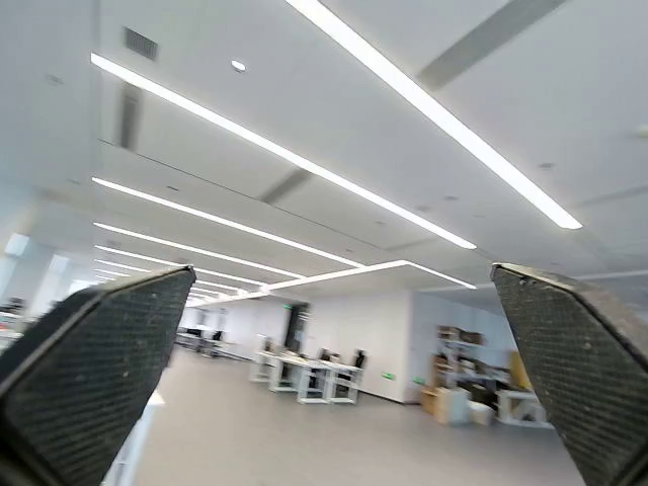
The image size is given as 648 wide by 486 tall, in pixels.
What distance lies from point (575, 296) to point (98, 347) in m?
0.097

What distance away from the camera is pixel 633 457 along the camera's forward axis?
61 millimetres

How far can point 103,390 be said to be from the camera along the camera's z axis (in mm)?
64

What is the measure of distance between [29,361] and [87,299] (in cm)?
1.4

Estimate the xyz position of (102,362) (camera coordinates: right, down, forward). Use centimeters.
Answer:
(-4.8, 2.2, 6.3)

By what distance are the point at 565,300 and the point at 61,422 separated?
0.333 ft

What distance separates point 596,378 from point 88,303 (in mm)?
101

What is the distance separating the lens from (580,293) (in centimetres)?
6.4

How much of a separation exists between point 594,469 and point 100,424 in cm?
10.4

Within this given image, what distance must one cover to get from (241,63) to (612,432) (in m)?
2.360

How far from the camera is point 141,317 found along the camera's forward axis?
0.238 feet

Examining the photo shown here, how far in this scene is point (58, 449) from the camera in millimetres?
55

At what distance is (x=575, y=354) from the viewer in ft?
0.214

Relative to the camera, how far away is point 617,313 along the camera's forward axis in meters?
0.059

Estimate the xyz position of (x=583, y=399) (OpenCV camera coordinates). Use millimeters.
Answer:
(52, 30, 65)

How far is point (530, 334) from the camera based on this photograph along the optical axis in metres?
0.080

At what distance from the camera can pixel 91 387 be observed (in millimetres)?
61

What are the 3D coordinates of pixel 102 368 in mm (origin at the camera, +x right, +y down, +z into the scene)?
(-48, 23, 63)
